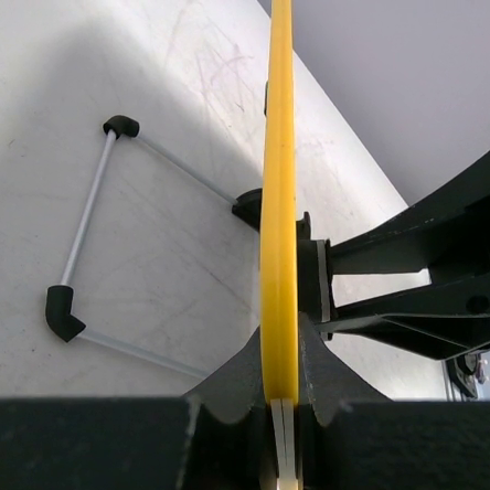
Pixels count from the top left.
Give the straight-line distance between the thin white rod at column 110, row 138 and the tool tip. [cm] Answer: 18.7 centimetres
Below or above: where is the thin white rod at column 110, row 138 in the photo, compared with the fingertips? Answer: above
